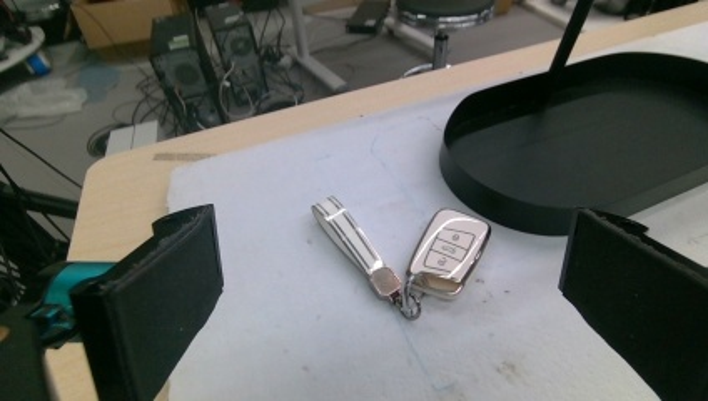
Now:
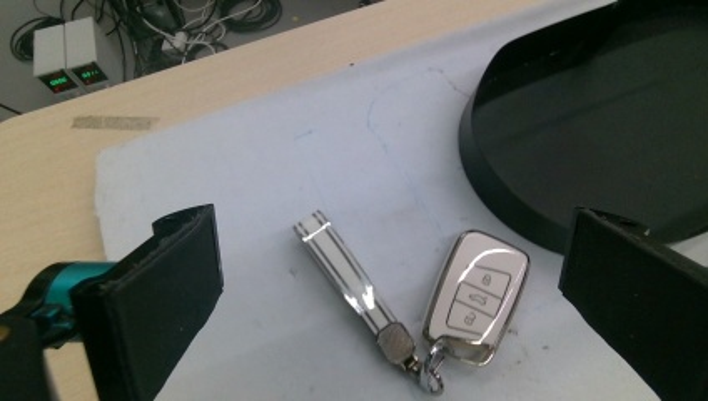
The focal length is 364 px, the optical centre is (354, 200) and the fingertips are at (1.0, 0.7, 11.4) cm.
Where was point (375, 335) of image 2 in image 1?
[369, 276]
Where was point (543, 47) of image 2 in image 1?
[502, 102]
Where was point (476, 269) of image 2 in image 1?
[447, 230]
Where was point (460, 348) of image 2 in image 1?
[433, 282]
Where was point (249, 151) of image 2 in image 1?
[282, 167]
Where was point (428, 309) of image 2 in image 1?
[410, 257]
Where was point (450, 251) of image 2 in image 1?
[428, 223]
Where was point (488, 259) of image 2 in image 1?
[456, 224]
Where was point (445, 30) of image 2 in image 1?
[432, 98]
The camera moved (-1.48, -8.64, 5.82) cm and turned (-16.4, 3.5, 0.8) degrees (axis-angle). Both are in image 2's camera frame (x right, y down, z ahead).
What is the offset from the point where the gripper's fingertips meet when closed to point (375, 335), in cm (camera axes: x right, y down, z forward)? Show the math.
Same point in image 1: (369, 276)
Lens distortion: small
Without the rotation = (369, 276) rotated by (16.4, -3.5, -0.8) degrees = (347, 171)
Shift in y = 171 − 335 = -164 px
Pixels from centre = 171 − 200 = -29 px
Depth = (focal length × move down − pixels from centre × move ahead) ÷ shift = (364 × (-8.64) − (-29) × 5.82) ÷ (-164) = (-3144.96 − (-168.78)) ÷ (-164) = -2976.18 ÷ (-164) = 18.1 cm
Right of the camera = (x − centre x) × depth ÷ focal length = (375 − 354) × 18.1 ÷ 364 = 1.0 cm
Down from the camera = (y − centre y) × depth ÷ focal length = (335 − 200) × 18.1 ÷ 364 = 6.7 cm
Offset = (right, down, depth) − fingertips = (1.0, 6.7, 18.1) − (1.0, 0.7, 11.4) = (0.0, 6.0, 6.7) cm
Between the fingers? no
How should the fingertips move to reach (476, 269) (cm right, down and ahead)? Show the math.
Same point in image 1: (447, 230)
Lens distortion: small
Without the rotation = (447, 230) rotated by (16.4, -3.5, -0.8) degrees = (425, 124)
Shift in y = 124 − 269 = -145 px
Pixels from centre = 124 − 200 = -76 px
Depth = (focal length × move down − pixels from centre × move ahead) ÷ shift = (364 × (-8.64) − (-76) × 5.82) ÷ (-145) = (-3144.96 − (-442.32)) ÷ (-145) = -2702.64 ÷ (-145) = 18.6 cm
Right of the camera = (x − centre x) × depth ÷ focal length = (476 − 354) × 18.6 ÷ 364 = 6.2 cm
Down from the camera = (y − centre y) × depth ÷ focal length = (269 − 200) × 18.6 ÷ 364 = 3.5 cm
Offset = (right, down, depth) − fingertips = (6.2, 3.5, 18.6) − (1.0, 0.7, 11.4) = (5.2, 2.8, 7.2) cm
Between the fingers? no
